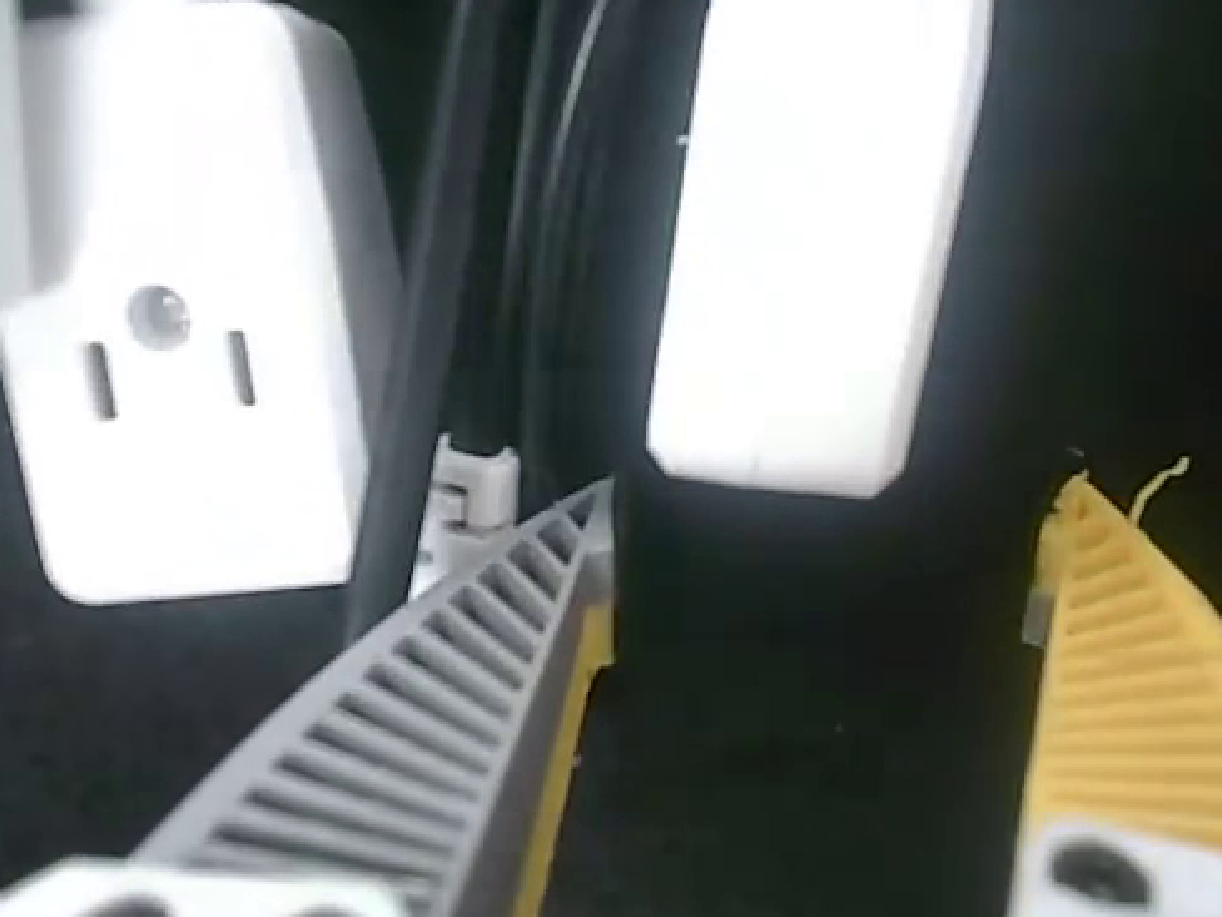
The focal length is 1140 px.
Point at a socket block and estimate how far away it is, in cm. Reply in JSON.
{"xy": [186, 321], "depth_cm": 9.4}
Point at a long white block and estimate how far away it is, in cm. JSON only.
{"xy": [827, 149], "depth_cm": 8.2}
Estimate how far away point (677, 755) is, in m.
0.13
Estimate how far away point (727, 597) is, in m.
0.13
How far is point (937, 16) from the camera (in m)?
0.08
